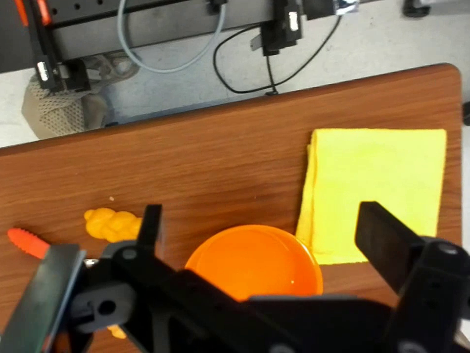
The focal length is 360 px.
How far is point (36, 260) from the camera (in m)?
0.442
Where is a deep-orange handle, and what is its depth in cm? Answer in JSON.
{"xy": [27, 242], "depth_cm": 41.6}
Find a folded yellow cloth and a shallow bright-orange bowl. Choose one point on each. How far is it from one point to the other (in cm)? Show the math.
Folded yellow cloth: at (377, 182), depth ≈ 40.3 cm
Shallow bright-orange bowl: at (255, 260), depth ≈ 43.2 cm
Gap across the image ≈ 16.3 cm
Depth gap = 43.2 − 40.3 = 2.9 cm
Total distance = √(gap across the image² + depth gap²) = √(16.3² + 2.9²) = 16.6 cm
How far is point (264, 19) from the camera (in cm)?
40.2
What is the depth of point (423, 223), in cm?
41.1
